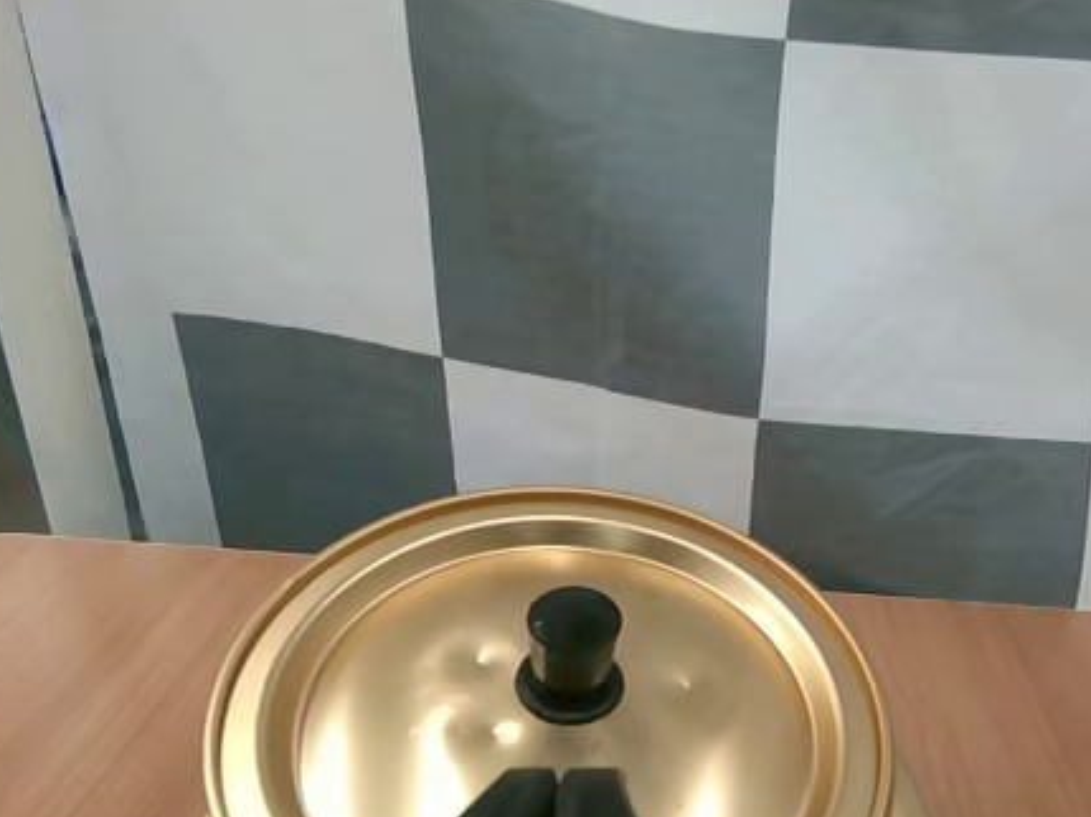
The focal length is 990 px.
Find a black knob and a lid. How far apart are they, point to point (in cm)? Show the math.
Black knob: at (569, 681), depth: about 23.7 cm
Lid: at (485, 635), depth: about 26.8 cm
Gap in the image plane: about 2.7 cm
Depth gap = 26.8 - 23.7 = 3.1 cm
Total distance = sqrt(gap in the image plane^2 + depth gap^2) = sqrt(2.7^2 + 3.1^2) = 4.1 cm
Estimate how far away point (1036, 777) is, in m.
0.35
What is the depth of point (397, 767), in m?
0.23
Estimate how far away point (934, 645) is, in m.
0.43
